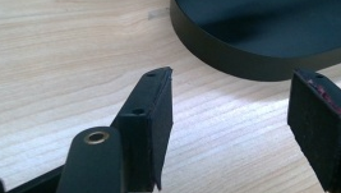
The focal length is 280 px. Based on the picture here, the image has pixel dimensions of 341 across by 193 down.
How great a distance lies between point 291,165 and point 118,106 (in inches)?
4.70

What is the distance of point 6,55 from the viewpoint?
21.2 cm

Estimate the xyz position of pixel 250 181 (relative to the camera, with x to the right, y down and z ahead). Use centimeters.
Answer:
(4.9, 5.1, 16.7)

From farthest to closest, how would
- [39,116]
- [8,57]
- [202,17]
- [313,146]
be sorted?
[202,17]
[8,57]
[39,116]
[313,146]

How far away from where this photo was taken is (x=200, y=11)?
242 millimetres

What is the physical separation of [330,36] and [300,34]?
0.028m

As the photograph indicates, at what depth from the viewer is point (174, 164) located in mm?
172

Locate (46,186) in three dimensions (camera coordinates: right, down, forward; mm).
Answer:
(-28, 20, 68)

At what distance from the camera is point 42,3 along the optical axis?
0.794 ft

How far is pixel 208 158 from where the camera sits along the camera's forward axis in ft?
0.570

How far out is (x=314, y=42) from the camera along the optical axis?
227mm

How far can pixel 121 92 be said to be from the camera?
0.649ft

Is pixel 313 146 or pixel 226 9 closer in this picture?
pixel 313 146

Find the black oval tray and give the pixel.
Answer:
(291, 64)

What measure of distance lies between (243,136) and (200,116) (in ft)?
0.101

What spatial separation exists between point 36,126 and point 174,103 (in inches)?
3.40

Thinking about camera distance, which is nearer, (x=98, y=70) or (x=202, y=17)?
(x=98, y=70)

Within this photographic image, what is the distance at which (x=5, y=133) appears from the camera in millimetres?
181
